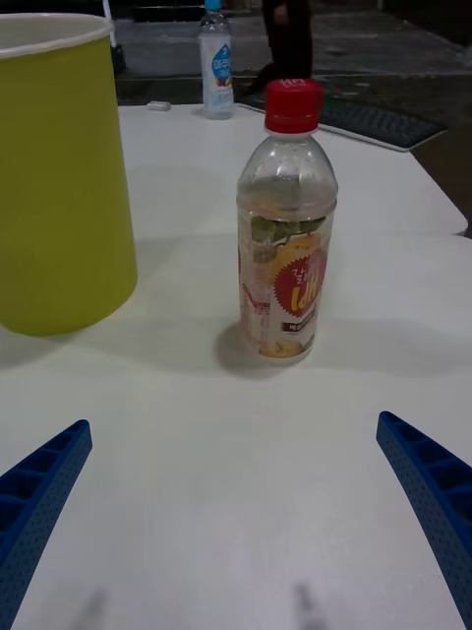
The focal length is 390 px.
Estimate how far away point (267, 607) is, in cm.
20.6
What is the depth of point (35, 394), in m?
0.320
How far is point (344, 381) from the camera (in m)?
0.320
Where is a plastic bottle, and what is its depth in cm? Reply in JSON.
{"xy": [287, 227], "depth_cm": 24.4}
